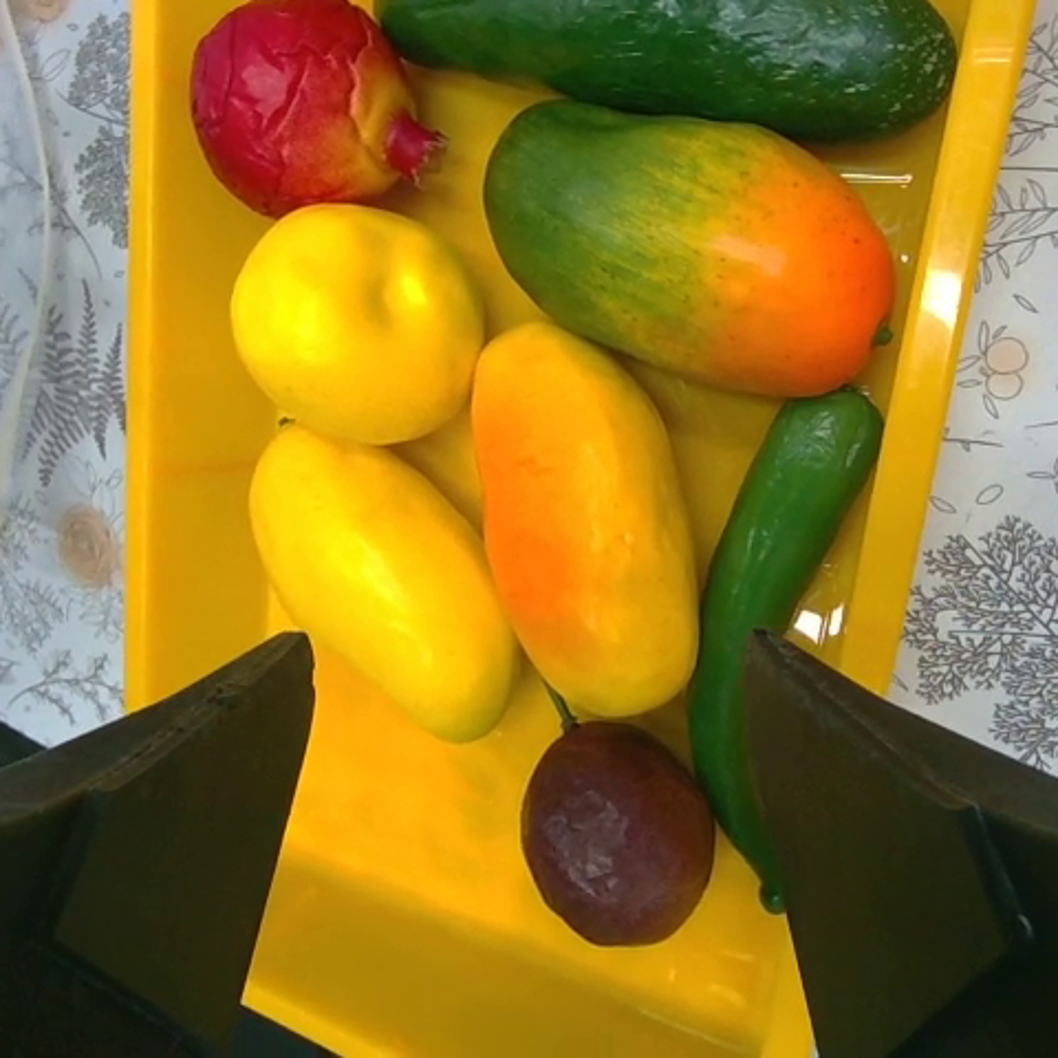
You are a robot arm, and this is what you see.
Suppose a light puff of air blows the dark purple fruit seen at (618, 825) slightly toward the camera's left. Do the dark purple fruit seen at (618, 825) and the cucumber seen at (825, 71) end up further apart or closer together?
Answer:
further apart
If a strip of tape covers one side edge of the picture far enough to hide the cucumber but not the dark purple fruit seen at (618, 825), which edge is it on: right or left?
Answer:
right
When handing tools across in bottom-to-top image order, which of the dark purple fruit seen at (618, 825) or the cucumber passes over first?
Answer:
the dark purple fruit
